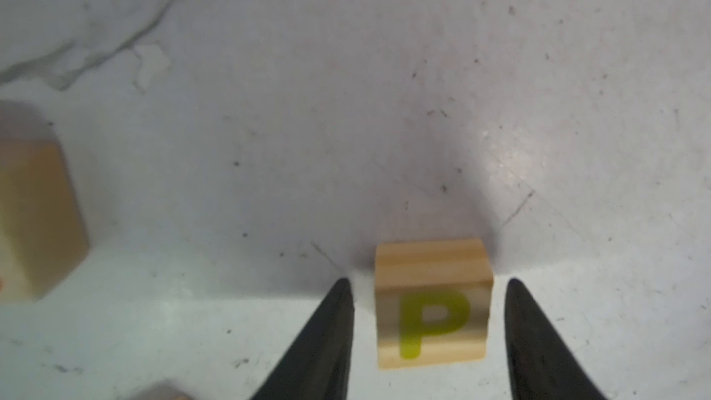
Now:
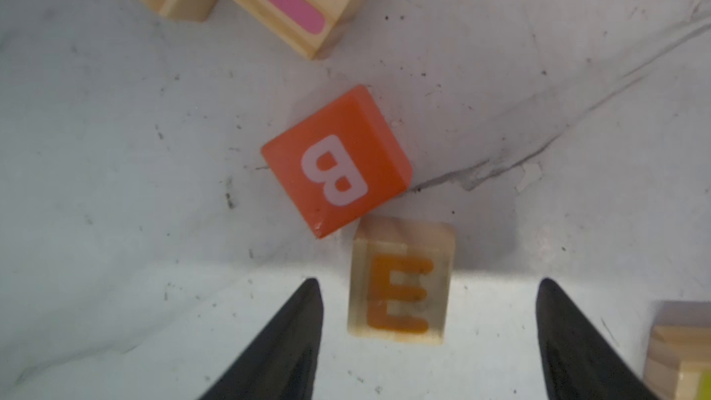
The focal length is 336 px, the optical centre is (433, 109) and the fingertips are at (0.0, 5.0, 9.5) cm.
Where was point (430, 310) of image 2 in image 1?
out of view
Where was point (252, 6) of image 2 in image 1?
out of view
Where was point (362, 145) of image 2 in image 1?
out of view
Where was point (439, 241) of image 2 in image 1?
out of view
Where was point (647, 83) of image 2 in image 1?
out of view
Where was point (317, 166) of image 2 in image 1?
out of view
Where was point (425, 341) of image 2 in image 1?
[7, 301]
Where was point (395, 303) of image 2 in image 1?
out of view
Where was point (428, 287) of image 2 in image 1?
out of view
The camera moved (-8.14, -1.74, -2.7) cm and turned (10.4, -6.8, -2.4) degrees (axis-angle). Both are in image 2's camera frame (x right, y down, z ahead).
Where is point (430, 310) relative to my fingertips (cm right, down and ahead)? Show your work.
Match in image 1: out of view, so can't triangulate
Estimated depth ≈ 10.0 cm
Right of the camera ≈ -0.1 cm
Down from the camera ≈ 5.6 cm
From the fingertips = (right, down, depth) - fingertips = (-0.1, 5.6, 10.0) - (0.0, 5.0, 9.5) = (-0.1, 0.6, 0.5) cm
Is that point where the fingertips would close? yes
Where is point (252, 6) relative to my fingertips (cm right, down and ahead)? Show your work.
Match in image 1: out of view, so can't triangulate
Estimated depth ≈ 8.4 cm
Right of the camera ≈ -4.5 cm
Down from the camera ≈ -2.4 cm
From the fingertips = (right, down, depth) - fingertips = (-4.5, -2.4, 8.4) - (0.0, 5.0, 9.5) = (-4.5, -7.4, -1.1) cm
Is that point where the fingertips would close? no
